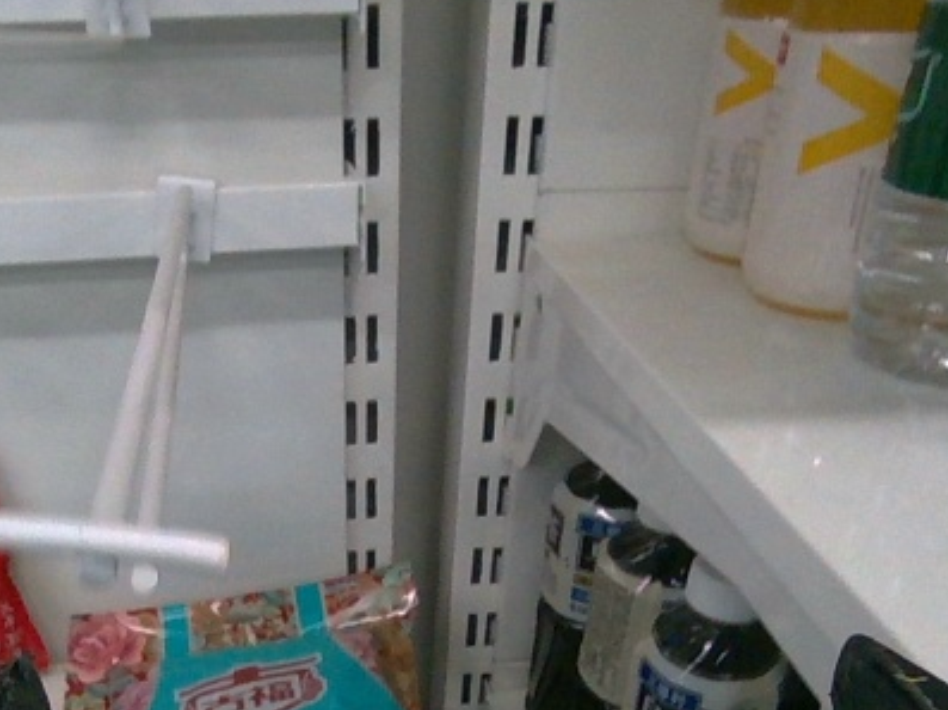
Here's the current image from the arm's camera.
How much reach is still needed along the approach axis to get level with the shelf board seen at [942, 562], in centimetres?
About 12.2 centimetres.
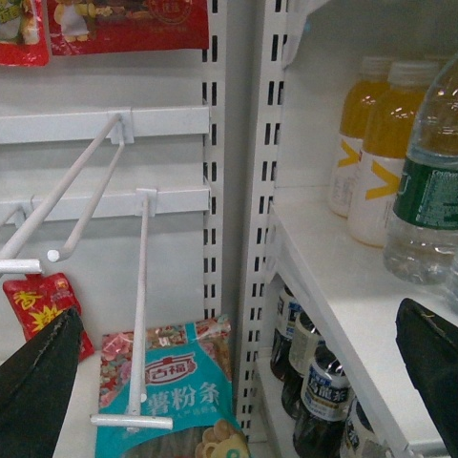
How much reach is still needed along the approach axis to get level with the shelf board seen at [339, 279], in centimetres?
About 23.2 centimetres.
